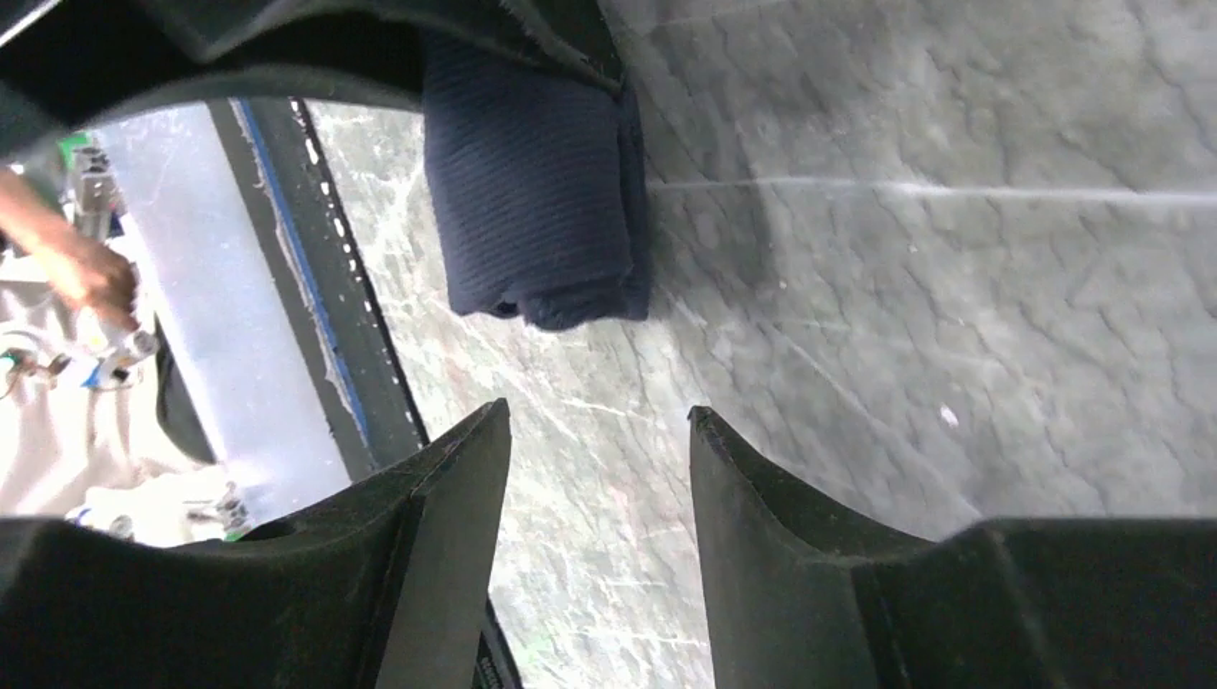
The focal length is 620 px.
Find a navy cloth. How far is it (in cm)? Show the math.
Position in the image: (534, 139)
Endpoints: (530, 71), (542, 329)
Size in the image = √((542 - 530)² + (329 - 71)²) = 258 px
True size ≈ 5.8 cm
Distance = focal length × true size / size in the image = 620 × 5.8 / 258 = 13.9 cm
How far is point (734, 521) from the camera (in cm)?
8.6
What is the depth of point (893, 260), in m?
0.136
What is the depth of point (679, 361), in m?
0.187
